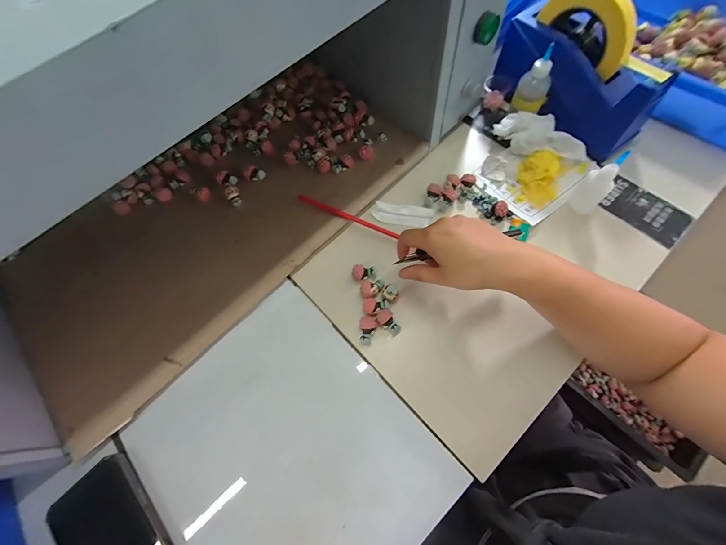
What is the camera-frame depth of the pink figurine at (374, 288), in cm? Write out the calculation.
Edge pixels: (360, 286), (385, 286)
Physical size across the view ~ 2.9 cm
Size in pixels = 385 - 360 = 25 px
Focal length ~ 310 px
Distance = focal length * physical size / size in pixels = 310 * 2.9 / 25 = 36.0 cm
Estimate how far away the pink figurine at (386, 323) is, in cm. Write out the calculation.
Edge pixels: (381, 309), (395, 336)
Physical size across the view ~ 3.4 cm
Size in pixels = sqrt((395 - 381)**2 + (336 - 309)**2) = 30 px
Distance = focal length * physical size / size in pixels = 310 * 3.4 / 30 = 35.1 cm
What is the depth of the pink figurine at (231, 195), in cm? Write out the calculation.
Edge pixels: (234, 185), (234, 207)
Physical size across the view ~ 2.9 cm
Size in pixels = 207 - 185 = 22 px
Distance = focal length * physical size / size in pixels = 310 * 2.9 / 22 = 40.9 cm
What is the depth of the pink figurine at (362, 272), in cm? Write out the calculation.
Edge pixels: (351, 272), (374, 272)
Physical size across the view ~ 2.8 cm
Size in pixels = 374 - 351 = 23 px
Distance = focal length * physical size / size in pixels = 310 * 2.8 / 23 = 37.7 cm
